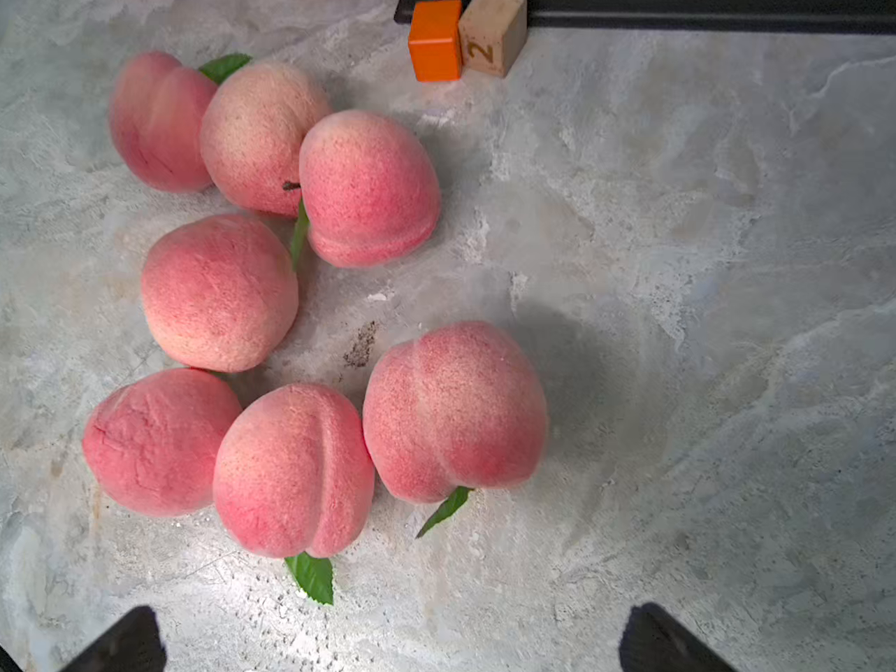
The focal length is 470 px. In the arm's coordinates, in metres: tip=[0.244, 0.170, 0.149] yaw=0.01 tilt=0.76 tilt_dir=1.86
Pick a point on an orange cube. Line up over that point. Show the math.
Orange cube: at (437, 40)
Spot straight below the gripper: (460, 551)
Offset right in the picture: about -0.004 m
Offset up in the picture: about 0.269 m
Picture right, in the arm's axes = (cos(yaw), sin(yaw)) = (cos(0.01), sin(0.01)) = (1.000, 0.010)
Picture up, in the arm's axes = (-sin(yaw), cos(yaw)) = (-0.010, 1.000)
Move = offset right * picture right + offset up * picture up = -0.004 * (1.000, 0.010) + 0.269 * (-0.010, 1.000) = (-0.007, 0.269) m
New position = tip + move = (0.244, 0.170) + (-0.007, 0.269) = (0.237, 0.439) m
Distance to move = sqrt((-0.007)^2 + 0.269^2) = 0.269 m
Lined up already (within 0.02 m)? 0.269 >= 0.02, so no
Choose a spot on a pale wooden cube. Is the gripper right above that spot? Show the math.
Pale wooden cube: at (491, 29)
Spot straight below the gripper: (460, 551)
Offset right in the picture: about 0.028 m
Offset up in the picture: about 0.267 m
Picture right, in the arm's axes = (cos(yaw), sin(yaw)) = (cos(0.01), sin(0.01)) = (1.000, 0.010)
Picture up, in the arm's axes = (-sin(yaw), cos(yaw)) = (-0.010, 1.000)
Move = offset right * picture right + offset up * picture up = 0.028 * (1.000, 0.010) + 0.267 * (-0.010, 1.000) = (0.025, 0.267) m
New position = tip + move = (0.244, 0.170) + (0.025, 0.267) = (0.269, 0.437) m
Distance to move = sqrt(0.025^2 + 0.267^2) = 0.268 m
Lined up (within 0.02 m)? 0.268 >= 0.02, so no
